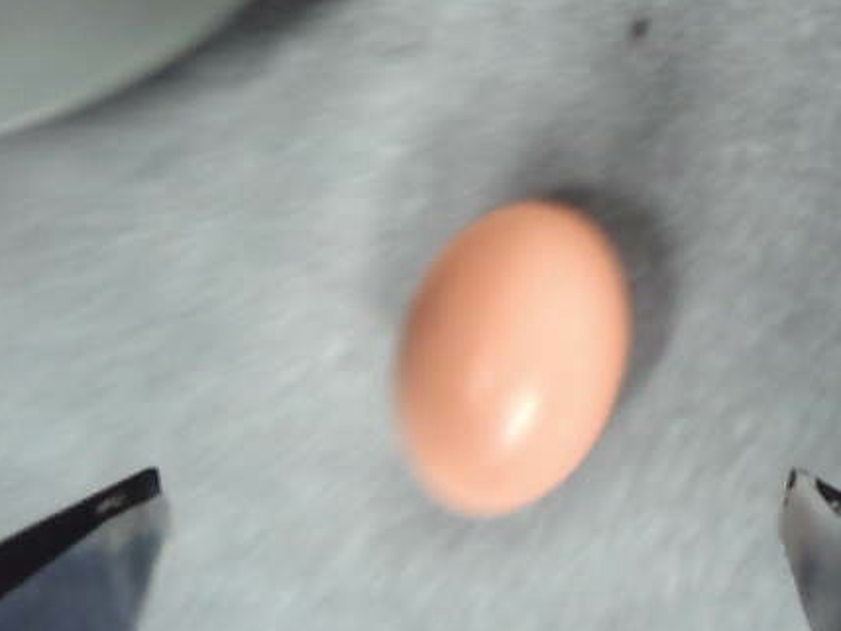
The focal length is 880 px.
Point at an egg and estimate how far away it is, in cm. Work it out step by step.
Pixel: (513, 348)
Endpoints: (486, 516), (538, 202)
Apparent span = √((538 − 486)² + (516 − 202)²) = 318 px
Physical span ≈ 6.1 cm
Distance from the camera = focal length × physical span ÷ apparent span = 880 × 6.1 ÷ 318 = 16.9 cm
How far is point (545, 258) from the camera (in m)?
0.161
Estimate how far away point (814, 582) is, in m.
0.122
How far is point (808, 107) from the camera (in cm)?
18.5
